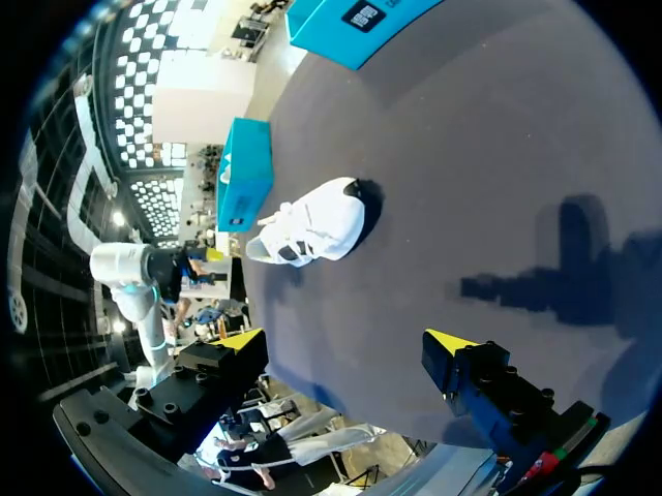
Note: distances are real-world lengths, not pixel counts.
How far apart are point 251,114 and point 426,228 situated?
5.44 metres

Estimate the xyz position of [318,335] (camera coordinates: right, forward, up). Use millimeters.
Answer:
(-61, 454, -180)

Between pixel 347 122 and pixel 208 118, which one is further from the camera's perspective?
pixel 208 118

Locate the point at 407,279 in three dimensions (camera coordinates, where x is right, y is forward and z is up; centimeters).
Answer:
(7.8, 26.8, -3.3)

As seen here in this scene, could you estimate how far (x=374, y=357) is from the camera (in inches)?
12.58

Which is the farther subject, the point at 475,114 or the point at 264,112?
the point at 264,112

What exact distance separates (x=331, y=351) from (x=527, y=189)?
429mm

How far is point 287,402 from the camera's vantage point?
306.6 centimetres

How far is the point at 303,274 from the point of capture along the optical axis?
0.48 metres

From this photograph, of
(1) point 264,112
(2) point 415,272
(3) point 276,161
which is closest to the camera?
(2) point 415,272

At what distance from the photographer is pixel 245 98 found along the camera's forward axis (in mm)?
4069

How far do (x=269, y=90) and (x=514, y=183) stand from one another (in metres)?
4.62

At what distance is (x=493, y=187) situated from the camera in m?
0.17

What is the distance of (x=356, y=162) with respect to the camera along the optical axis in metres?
0.33

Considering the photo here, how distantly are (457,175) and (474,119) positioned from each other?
0.07 metres

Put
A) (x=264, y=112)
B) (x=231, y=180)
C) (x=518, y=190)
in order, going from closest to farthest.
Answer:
(x=518, y=190) → (x=231, y=180) → (x=264, y=112)

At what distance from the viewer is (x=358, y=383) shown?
0.36 m

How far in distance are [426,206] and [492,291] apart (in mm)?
123

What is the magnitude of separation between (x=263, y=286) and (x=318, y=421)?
160.9cm

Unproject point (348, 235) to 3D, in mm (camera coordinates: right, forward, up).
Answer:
(3, 298, 26)

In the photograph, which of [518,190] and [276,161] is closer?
[518,190]

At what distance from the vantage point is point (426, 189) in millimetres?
237

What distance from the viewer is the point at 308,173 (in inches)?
17.50
